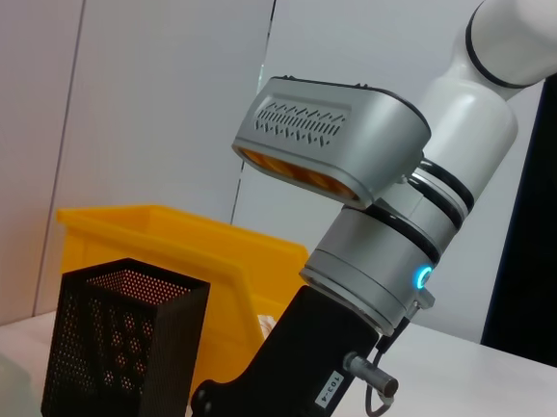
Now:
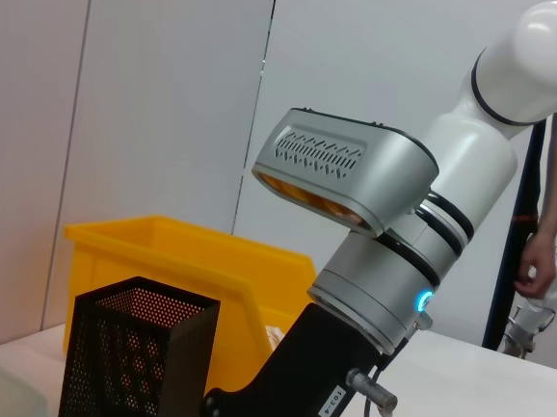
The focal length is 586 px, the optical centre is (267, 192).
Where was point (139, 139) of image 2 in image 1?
[136, 127]
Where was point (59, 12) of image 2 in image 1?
out of view
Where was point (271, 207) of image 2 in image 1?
[269, 202]
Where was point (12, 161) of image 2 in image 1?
[5, 142]
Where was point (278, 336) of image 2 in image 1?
[271, 324]
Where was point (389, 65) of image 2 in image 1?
[390, 60]
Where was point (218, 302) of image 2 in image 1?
[207, 284]
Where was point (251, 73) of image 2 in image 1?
[252, 67]
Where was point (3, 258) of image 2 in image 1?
out of view
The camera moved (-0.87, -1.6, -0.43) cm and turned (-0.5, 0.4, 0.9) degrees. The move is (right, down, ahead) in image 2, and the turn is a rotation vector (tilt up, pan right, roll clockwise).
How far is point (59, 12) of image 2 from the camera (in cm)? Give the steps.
Match in image 1: out of view, so can't triangulate
Depth ≈ 51.5 cm
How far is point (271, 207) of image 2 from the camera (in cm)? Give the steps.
Match in image 1: (269, 202)
Lens distortion: small
Without the rotation = (269, 202) rotated by (0.5, -0.4, -0.9) degrees = (265, 197)
Parallax in y = 197 - 207 = -10 px
Pixels from centre = 197 - 192 = 5 px
Depth = (focal length × move down - pixels from centre × move ahead) / parallax = (586 × (-1.6) - 5 × (-0.43)) / (-10) = (-937.6 - (-2.15)) / (-10) = -935.45 / (-10) = 93.5 cm
